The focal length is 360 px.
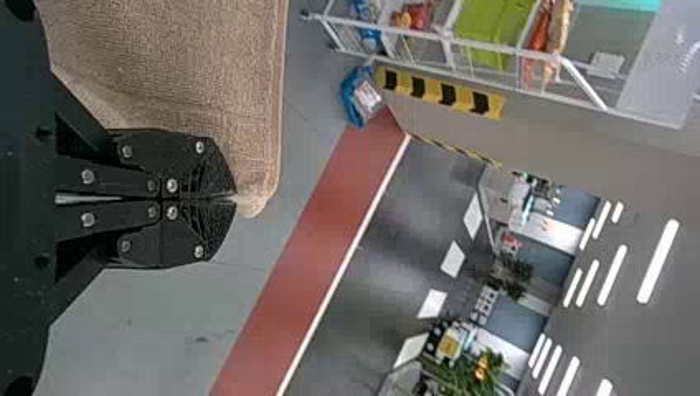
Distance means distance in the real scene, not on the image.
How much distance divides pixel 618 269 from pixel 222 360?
7.621 m

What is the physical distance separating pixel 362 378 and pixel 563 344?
6.296 meters

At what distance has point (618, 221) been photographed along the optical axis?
341.74 inches

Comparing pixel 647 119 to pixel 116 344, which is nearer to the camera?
pixel 647 119

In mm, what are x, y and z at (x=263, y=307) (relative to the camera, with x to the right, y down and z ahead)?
(-560, 676, 2175)

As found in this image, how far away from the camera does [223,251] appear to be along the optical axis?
5.629 feet

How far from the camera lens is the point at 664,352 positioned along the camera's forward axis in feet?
12.223

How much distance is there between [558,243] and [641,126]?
456.36 inches

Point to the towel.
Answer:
[198, 75]

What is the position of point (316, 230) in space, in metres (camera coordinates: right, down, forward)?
(-0.258, 0.221, 2.363)

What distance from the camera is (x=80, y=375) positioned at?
1.328 meters

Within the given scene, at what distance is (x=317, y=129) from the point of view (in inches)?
77.76

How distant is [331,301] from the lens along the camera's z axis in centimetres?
297.1

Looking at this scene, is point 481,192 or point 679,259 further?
point 481,192

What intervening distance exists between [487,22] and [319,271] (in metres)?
1.916

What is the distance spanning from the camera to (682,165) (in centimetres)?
158.8

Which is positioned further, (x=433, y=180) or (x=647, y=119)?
(x=433, y=180)

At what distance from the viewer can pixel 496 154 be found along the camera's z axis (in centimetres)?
241.6
